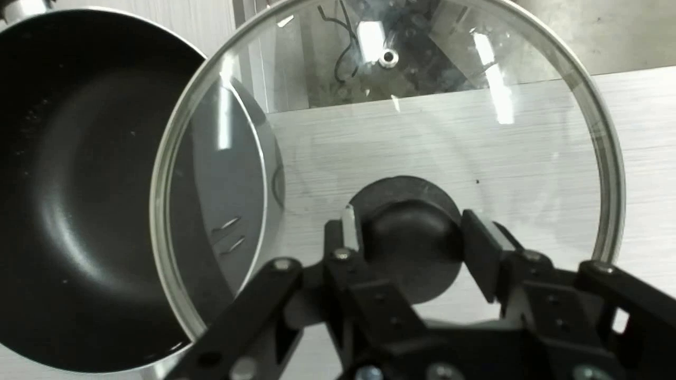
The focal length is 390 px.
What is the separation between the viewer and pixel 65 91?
0.337 metres

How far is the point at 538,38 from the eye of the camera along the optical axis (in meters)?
0.196

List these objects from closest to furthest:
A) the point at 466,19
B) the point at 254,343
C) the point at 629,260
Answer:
the point at 254,343
the point at 466,19
the point at 629,260

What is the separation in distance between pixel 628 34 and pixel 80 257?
4.828ft

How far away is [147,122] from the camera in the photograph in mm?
360

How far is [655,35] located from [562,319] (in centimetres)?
147.6

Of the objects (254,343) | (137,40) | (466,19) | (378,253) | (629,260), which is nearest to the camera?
(254,343)

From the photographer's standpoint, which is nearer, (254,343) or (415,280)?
(254,343)

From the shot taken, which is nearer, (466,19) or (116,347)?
(466,19)

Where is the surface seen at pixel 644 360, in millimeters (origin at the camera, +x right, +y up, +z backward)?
(82, -45, -104)

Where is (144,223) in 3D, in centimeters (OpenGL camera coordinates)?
(-18.5, -3.0, -36.8)

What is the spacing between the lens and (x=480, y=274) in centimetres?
14.9

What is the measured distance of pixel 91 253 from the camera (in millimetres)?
366

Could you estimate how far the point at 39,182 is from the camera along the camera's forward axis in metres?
0.355

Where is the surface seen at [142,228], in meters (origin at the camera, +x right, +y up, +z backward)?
(-0.187, -0.035, -0.368)

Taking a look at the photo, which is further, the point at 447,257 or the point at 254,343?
the point at 447,257

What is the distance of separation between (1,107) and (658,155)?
55.8 cm

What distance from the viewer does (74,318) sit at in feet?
1.083

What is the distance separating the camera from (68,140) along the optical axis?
0.359 metres

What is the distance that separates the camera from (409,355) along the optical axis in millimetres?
77

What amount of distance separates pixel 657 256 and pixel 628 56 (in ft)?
3.622

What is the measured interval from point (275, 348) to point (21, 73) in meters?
0.330

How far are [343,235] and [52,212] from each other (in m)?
0.344
